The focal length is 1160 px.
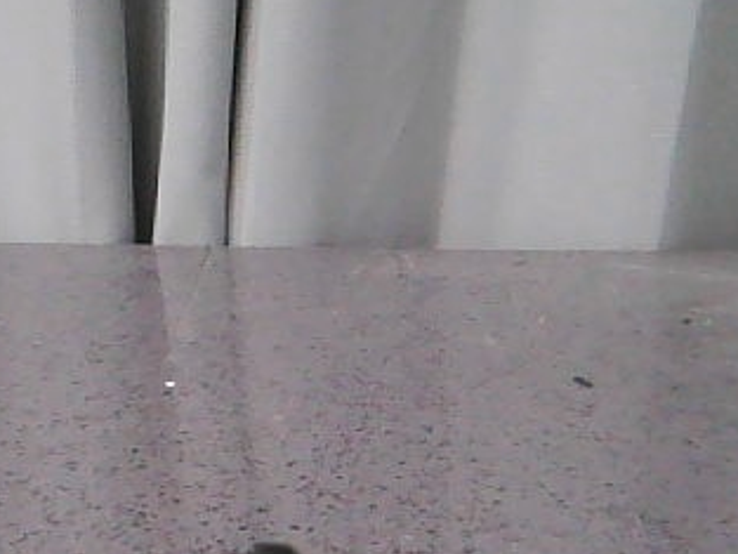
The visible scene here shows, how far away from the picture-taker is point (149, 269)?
59.5 centimetres

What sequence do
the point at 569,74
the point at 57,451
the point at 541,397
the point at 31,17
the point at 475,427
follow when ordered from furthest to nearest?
the point at 569,74
the point at 31,17
the point at 541,397
the point at 475,427
the point at 57,451

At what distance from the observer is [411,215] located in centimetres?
68.6

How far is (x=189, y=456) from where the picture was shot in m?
0.391

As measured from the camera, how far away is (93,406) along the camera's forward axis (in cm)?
42.6

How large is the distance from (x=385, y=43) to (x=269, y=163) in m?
0.091

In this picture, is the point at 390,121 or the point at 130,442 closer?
the point at 130,442

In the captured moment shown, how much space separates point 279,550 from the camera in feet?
0.372

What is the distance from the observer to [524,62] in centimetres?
65.5

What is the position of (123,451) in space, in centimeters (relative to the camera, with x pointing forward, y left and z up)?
(39.0, 8.4, -6.0)

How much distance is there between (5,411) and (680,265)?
1.197ft

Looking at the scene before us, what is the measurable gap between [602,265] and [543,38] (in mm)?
126

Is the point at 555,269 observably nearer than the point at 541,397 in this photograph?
No

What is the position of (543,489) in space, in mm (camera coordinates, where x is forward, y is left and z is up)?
(380, -55, -68)

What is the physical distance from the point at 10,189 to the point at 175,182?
0.097m

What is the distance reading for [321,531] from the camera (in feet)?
1.136

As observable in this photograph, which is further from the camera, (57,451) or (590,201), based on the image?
(590,201)

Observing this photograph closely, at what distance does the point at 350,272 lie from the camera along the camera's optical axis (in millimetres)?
601

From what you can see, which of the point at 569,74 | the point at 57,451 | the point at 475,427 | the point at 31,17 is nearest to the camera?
the point at 57,451

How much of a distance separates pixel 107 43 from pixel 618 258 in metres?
0.295

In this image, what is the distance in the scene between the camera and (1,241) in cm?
65.9

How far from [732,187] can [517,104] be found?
129 mm

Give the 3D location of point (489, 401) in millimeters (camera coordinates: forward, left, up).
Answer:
(447, -45, -47)
